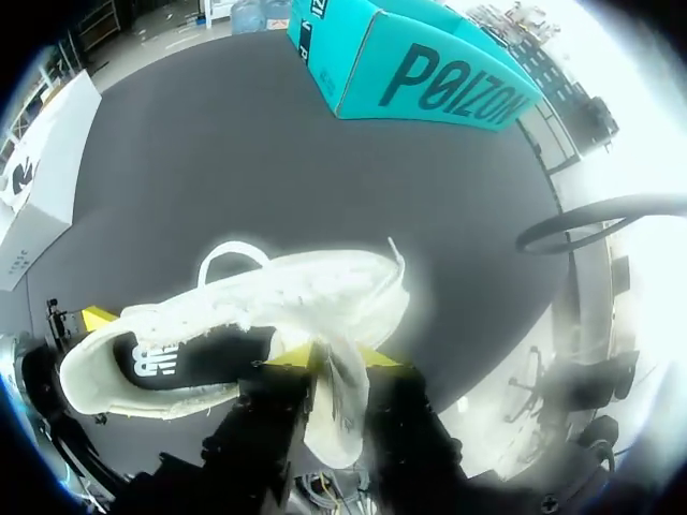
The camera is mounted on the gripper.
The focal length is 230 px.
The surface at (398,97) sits 22 centimetres from the camera.
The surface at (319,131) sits 23 centimetres from the camera.
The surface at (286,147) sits 22 centimetres from the camera.
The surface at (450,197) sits 26 centimetres from the camera.
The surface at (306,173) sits 22 centimetres from the camera.
